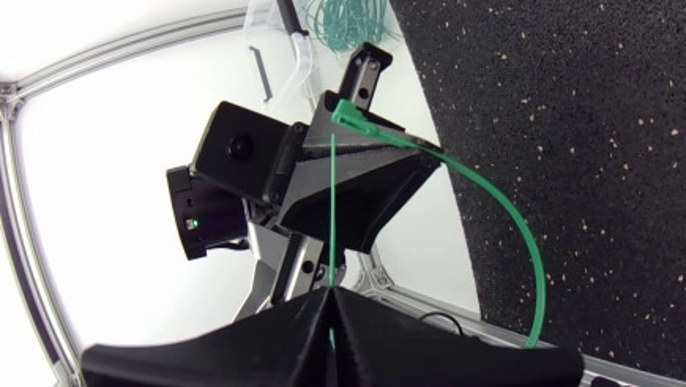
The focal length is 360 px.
1. What's the range from the camera to the surface at (549, 345)? No need to be exact.
About 37 cm
2. Which is farther out, the surface at (361, 334) or the surface at (221, 149)?
The surface at (221, 149)
3. Estimate how far from the lens the surface at (347, 114) is. No need to be exact.
About 11 cm
4. What's the depth to the surface at (570, 207)? No need to be exact.
About 30 cm
5. What's the as-the-crow-flies distance from the surface at (429, 103) to the surface at (361, 334)? No need to be exact.
About 44 cm
6. does the camera sit more than 110 cm from the surface at (429, 103)
(yes/no)
No
7. Please verify whether the lens is less than 100 cm from the surface at (491, 302). (yes/no)
Yes
8. Estimate the true distance between the surface at (491, 302) and the surface at (549, 345). No need to be exact.
About 11 cm
